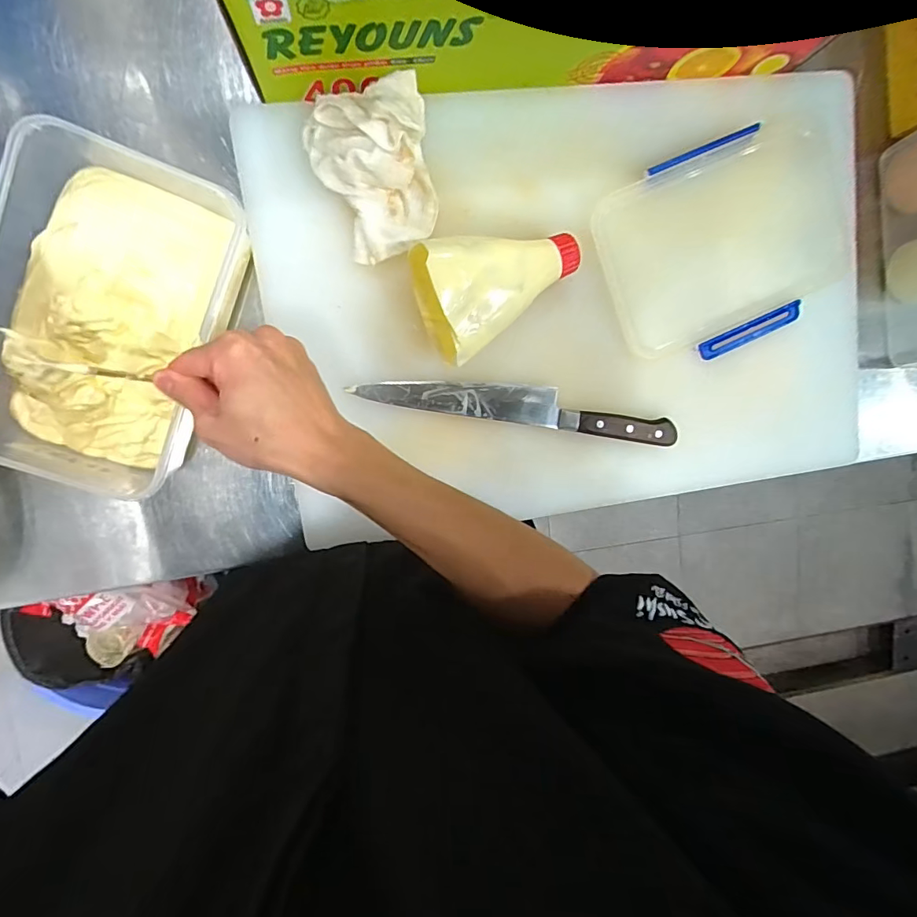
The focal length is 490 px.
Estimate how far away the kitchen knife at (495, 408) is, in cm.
46.5
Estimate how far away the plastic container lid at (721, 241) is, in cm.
46.4
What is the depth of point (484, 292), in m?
0.38
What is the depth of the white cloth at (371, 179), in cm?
40.4
